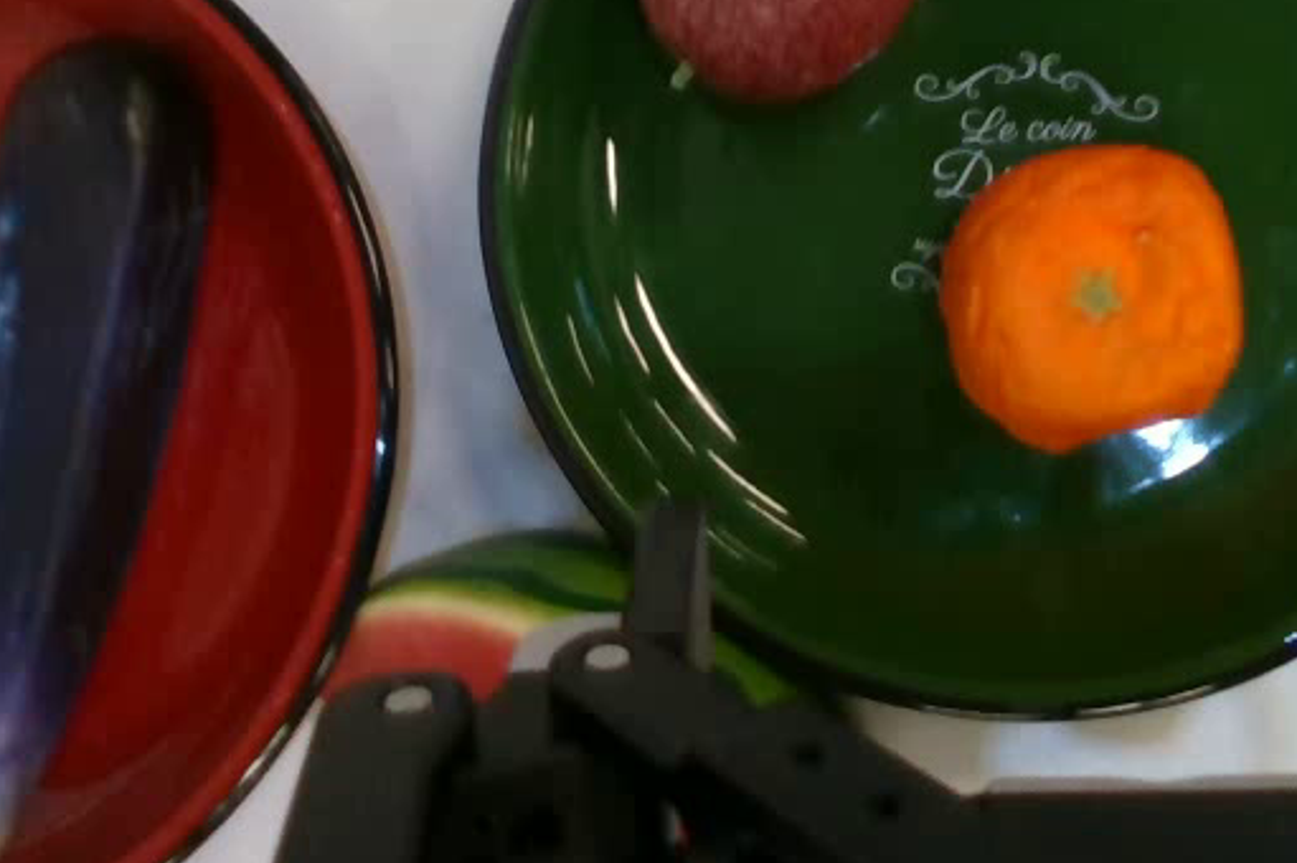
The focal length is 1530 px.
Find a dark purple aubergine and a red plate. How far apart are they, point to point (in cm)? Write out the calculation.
Dark purple aubergine: pixel (74, 369), depth: about 32.5 cm
Red plate: pixel (275, 496), depth: about 35.4 cm
Gap in the image plane: about 4.5 cm
Depth gap = 35.4 - 32.5 = 2.9 cm
Distance = sqrt(gap in the image plane^2 + depth gap^2) = sqrt(4.5^2 + 2.9^2) = 5.4 cm
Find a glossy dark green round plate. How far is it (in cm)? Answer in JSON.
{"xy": [709, 397], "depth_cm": 34.7}
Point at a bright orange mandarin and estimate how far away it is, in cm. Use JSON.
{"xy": [1095, 295], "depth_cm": 29.2}
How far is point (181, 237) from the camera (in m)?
0.349
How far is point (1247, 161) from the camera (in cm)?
34.2
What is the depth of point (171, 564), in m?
0.355
